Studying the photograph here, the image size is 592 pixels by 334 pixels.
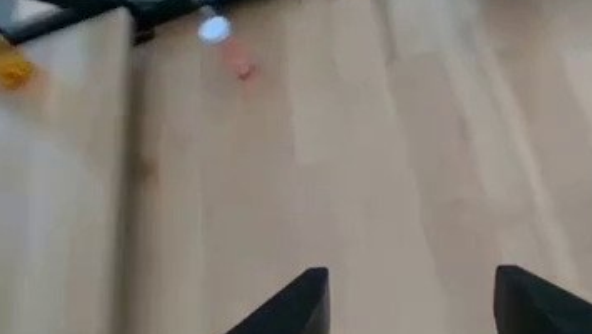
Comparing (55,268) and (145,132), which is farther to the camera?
(145,132)

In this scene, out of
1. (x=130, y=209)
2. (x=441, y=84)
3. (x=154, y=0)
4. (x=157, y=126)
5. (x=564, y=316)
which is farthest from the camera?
(x=154, y=0)

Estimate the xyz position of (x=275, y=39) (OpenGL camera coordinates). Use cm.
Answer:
(-1.8, 13.0, -56.8)

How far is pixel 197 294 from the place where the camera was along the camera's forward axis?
455mm

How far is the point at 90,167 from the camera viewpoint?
0.513 meters

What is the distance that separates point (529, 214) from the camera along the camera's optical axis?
372mm

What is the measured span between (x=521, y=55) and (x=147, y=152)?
365 millimetres

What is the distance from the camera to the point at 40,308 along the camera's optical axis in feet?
1.493

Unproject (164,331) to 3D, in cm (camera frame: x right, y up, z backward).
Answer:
(-10.6, -13.5, -45.0)

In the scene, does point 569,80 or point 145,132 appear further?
point 145,132

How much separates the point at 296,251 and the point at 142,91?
11.05 inches

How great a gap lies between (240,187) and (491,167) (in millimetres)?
218

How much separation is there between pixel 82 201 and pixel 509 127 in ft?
1.207

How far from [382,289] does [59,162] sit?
1.080 feet

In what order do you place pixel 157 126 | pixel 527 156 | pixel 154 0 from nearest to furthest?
pixel 527 156
pixel 157 126
pixel 154 0

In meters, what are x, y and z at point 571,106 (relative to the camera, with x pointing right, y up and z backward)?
(0.215, 0.048, -0.400)

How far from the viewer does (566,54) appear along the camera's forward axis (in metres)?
0.424

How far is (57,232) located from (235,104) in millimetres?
195

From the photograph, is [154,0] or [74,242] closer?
[74,242]

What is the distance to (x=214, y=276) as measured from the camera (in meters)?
0.457

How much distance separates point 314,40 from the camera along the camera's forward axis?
0.546m

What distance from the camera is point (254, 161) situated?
1.644 ft

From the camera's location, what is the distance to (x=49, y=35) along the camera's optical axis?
25.35 inches
